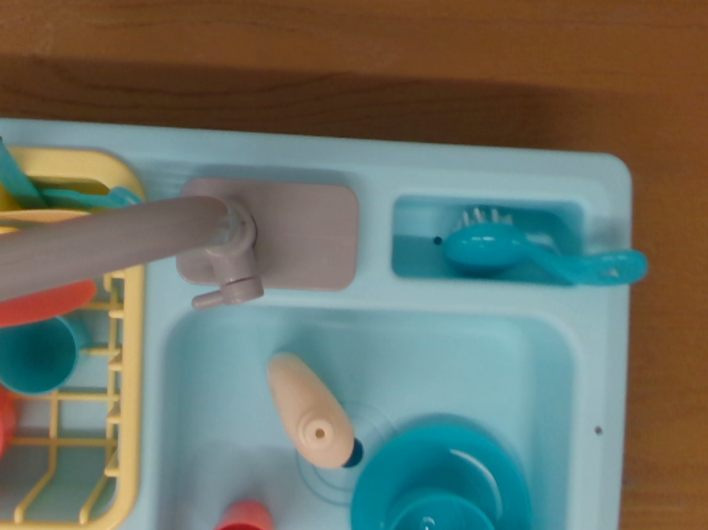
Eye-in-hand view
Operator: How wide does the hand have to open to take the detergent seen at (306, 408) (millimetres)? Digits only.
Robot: 29
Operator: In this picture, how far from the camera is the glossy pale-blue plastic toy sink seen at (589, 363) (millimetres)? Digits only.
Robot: 390
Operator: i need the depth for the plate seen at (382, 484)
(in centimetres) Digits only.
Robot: 43.5
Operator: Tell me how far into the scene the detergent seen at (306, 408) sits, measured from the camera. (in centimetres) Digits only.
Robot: 36.5
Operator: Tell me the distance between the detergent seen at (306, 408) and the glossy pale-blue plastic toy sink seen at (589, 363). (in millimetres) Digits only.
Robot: 139
